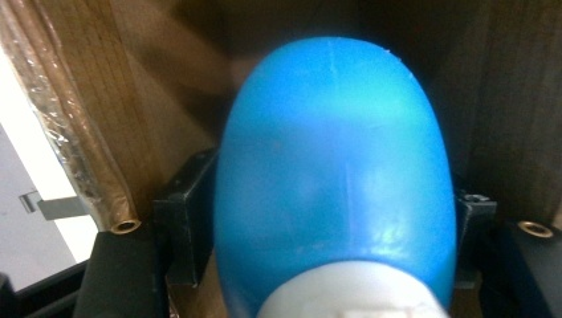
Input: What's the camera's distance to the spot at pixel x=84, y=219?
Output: 267 millimeters
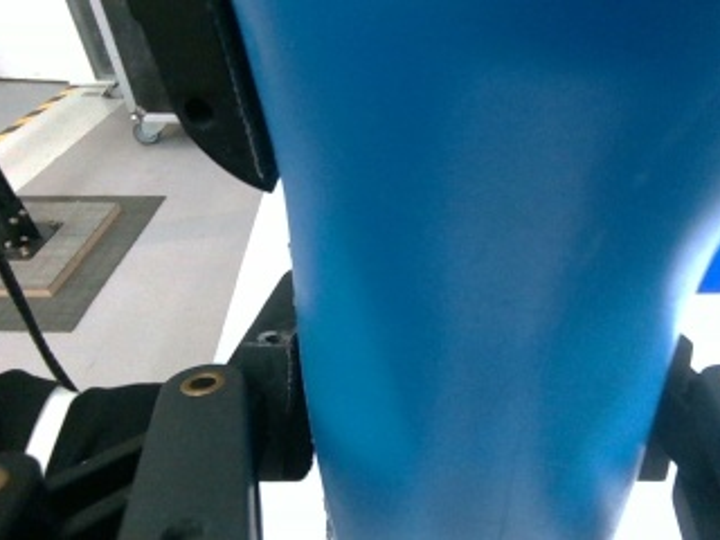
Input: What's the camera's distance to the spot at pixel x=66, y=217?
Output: 1524 millimeters
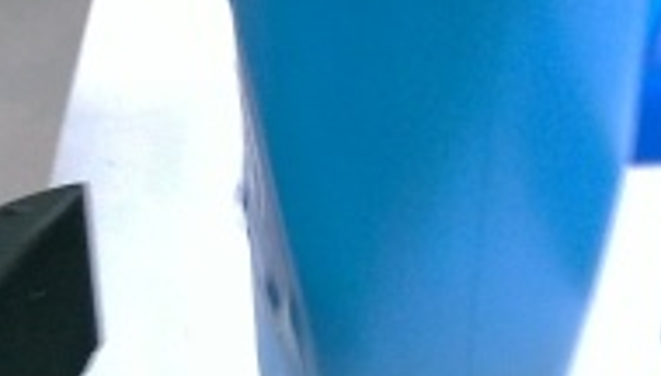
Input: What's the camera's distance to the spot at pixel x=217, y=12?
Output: 403 millimeters
